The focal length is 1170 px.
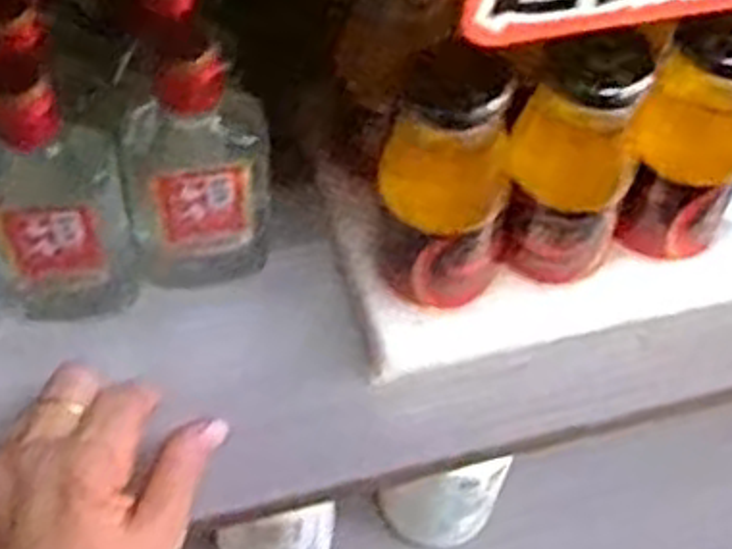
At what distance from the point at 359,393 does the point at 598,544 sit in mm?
374

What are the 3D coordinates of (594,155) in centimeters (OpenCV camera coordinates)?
(9.2, -4.8, 47.5)

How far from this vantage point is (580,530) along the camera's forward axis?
83.0 cm

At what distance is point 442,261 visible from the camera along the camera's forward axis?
48.5cm

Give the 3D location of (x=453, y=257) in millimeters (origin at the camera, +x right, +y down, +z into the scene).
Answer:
(36, -7, 484)

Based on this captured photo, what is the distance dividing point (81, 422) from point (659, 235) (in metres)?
0.26

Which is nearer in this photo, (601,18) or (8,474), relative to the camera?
(601,18)

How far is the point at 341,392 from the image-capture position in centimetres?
54.1

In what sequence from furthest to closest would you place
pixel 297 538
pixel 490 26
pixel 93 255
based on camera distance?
pixel 297 538 > pixel 93 255 > pixel 490 26

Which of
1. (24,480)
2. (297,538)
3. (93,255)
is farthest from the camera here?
(297,538)

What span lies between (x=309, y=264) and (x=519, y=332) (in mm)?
101

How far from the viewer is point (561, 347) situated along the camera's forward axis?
0.54m

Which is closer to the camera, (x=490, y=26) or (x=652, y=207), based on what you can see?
(x=490, y=26)

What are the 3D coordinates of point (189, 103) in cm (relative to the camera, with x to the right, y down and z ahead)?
(-6.6, -6.4, 43.6)

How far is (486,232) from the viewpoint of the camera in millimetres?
477

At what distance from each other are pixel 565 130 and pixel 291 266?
14.5 cm

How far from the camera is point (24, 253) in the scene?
475 mm

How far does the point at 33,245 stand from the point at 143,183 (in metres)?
0.05

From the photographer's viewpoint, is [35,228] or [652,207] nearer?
[35,228]

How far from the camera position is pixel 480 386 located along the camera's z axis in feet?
1.76

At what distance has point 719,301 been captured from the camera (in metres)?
0.56

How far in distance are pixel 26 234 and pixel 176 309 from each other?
0.309 ft

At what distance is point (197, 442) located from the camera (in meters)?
0.47
